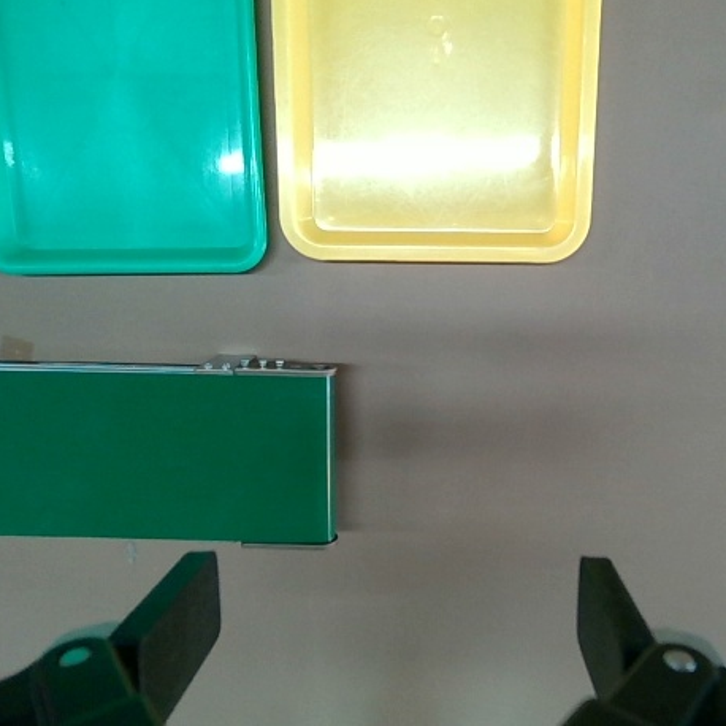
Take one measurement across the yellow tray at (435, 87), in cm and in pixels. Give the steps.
Real size ~ 26.4 cm
Opposite edges: (276, 114), (595, 114)
Apparent size = 595 - 276 = 319 px
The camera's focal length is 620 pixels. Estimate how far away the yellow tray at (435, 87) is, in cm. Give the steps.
Distance = focal length * real size / apparent size = 620 * 26.4 / 319 = 51.3 cm
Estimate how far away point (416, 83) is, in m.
0.526
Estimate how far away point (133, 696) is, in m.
0.094
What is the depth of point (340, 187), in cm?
54.3
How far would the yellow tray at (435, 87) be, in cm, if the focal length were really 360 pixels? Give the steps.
Distance = focal length * real size / apparent size = 360 * 26.4 / 319 = 29.8 cm
